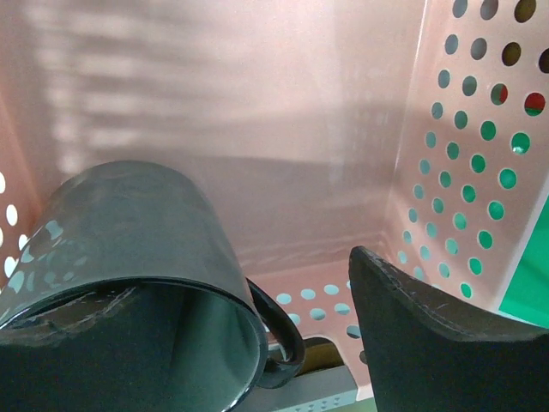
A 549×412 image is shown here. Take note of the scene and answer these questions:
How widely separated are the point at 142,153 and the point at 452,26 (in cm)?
14.9

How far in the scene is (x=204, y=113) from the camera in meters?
0.173

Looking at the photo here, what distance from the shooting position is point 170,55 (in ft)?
0.514

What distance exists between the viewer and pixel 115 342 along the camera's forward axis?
0.255 feet

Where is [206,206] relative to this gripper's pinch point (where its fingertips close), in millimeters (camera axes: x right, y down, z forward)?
(-29, -17, 24)

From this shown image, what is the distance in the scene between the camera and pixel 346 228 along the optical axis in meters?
0.232

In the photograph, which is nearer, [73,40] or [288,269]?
[73,40]

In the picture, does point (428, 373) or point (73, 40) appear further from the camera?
point (73, 40)

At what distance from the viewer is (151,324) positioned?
102 millimetres

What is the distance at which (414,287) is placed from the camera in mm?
97

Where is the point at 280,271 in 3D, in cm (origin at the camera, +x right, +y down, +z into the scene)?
(0.4, 4.1, 23.0)

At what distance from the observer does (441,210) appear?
18.3 cm

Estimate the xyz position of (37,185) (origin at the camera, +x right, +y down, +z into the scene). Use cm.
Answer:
(-11.0, -0.9, 16.7)

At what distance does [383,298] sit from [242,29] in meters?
0.125

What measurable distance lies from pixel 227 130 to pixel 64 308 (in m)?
0.118

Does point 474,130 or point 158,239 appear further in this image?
point 474,130

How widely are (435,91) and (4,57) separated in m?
0.184

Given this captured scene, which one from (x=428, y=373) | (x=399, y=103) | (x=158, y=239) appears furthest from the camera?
(x=399, y=103)

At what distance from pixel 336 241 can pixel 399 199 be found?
0.155ft

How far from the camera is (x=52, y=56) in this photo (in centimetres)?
14.5

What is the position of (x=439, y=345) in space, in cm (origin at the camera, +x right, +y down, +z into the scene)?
(3.1, 2.6, 7.0)

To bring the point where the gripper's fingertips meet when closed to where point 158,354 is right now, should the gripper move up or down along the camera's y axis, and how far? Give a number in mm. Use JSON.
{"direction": "down", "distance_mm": 26}

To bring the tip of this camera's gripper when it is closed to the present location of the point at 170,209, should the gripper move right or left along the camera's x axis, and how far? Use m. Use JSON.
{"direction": "left", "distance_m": 0.036}

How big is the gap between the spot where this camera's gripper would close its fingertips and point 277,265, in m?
0.082

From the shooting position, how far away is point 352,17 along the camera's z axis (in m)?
0.170

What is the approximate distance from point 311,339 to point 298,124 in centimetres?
11.0

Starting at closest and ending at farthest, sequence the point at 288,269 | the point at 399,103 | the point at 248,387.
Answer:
the point at 248,387 → the point at 399,103 → the point at 288,269
